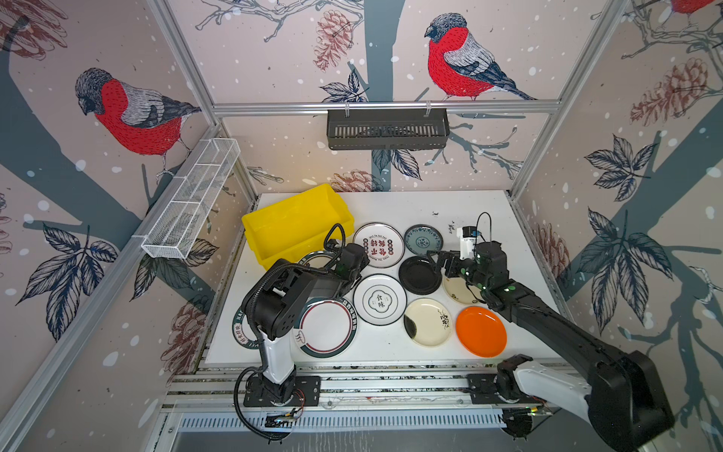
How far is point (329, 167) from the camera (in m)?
1.20
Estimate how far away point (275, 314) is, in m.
0.49
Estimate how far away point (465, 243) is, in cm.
75.5
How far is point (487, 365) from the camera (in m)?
0.81
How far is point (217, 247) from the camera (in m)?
1.02
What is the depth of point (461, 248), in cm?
75.3
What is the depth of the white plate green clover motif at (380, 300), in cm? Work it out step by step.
Edge pixels: (353, 300), (407, 300)
True size ≈ 18.1 cm
Apparent size = 407 - 353 = 54 px
Focal length ≈ 270 px
Distance = focal length * true size / apparent size = 270 * 18.1 / 54 = 90.5 cm
